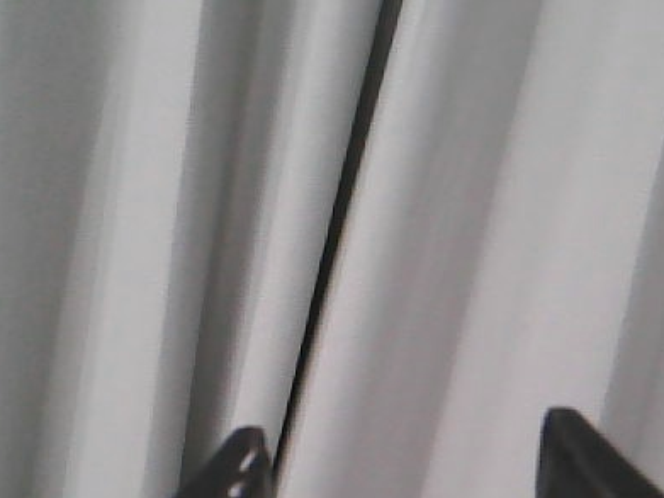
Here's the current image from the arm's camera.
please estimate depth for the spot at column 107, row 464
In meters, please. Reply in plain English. 0.62 metres or so.
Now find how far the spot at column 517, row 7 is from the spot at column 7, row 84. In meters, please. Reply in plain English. 0.35 metres
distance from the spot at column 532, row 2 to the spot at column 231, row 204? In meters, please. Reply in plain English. Best guess: 0.26 metres.
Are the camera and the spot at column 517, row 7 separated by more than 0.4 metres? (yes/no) Yes.
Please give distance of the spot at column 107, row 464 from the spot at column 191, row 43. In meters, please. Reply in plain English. Around 0.31 metres.
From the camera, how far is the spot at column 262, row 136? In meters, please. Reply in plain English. It's 0.61 metres away.
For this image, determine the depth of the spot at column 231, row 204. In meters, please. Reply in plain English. Roughly 0.61 metres from the viewpoint.
